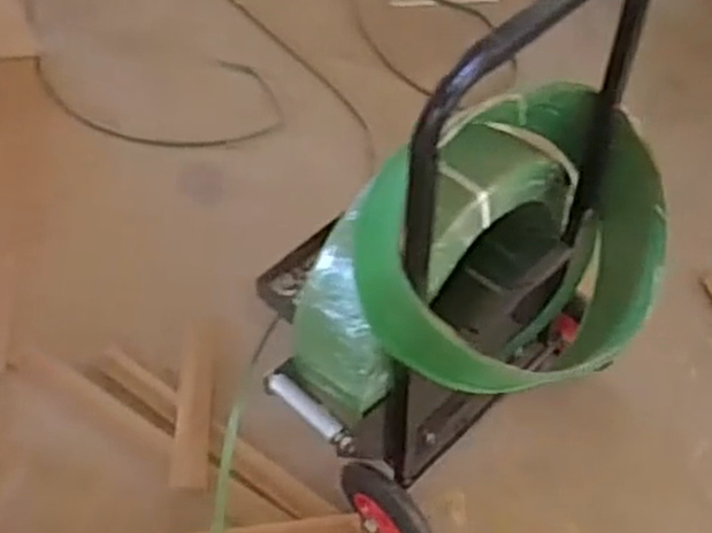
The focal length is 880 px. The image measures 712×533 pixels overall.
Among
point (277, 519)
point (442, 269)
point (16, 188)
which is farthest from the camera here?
point (16, 188)

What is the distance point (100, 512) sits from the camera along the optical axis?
1.628 metres

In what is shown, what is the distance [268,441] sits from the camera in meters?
1.558

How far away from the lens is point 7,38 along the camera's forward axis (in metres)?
2.222

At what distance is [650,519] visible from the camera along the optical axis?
1.697 m

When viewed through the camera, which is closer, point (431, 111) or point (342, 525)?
point (431, 111)

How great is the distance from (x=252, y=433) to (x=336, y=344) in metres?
0.387

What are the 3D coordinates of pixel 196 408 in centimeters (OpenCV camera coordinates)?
(-30.8, 27.4, 170.4)

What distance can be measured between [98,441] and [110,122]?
3.011ft

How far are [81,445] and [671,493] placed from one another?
114.9cm

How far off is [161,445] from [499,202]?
0.832 meters

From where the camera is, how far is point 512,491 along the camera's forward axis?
1.708 m

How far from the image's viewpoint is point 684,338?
1830 millimetres

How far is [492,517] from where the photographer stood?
1.674 m

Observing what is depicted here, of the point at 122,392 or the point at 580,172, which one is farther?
the point at 122,392

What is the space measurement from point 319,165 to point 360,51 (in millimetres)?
681

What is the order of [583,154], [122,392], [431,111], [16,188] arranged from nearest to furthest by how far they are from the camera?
1. [431,111]
2. [583,154]
3. [122,392]
4. [16,188]

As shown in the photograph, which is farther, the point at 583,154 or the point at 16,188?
the point at 16,188

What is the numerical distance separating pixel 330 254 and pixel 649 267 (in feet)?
1.497

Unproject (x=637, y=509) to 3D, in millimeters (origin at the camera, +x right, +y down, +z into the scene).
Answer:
(551, 475, 1710)

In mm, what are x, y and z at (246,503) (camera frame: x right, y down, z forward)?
(-191, 415, 1544)

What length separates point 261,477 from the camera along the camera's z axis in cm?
154.7

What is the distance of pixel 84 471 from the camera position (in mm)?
1661
